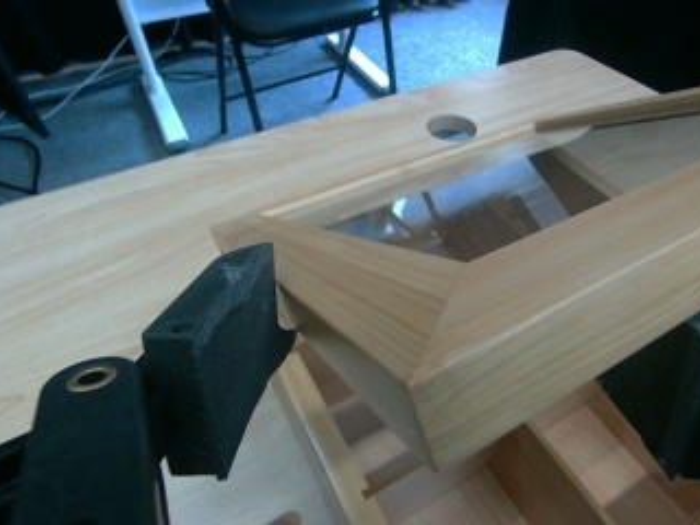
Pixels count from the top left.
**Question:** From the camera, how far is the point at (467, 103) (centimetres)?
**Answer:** I'd say 49.6 cm.

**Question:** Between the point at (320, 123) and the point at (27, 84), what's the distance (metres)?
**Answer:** Just about 1.797 m.

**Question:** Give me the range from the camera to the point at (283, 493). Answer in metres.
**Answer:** The depth is 0.243 m.

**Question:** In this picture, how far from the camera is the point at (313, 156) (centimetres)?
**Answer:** It's about 44.0 cm away.

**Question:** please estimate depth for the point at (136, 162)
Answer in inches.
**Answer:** Approximately 57.6 in.

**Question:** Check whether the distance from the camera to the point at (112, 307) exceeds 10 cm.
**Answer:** Yep.

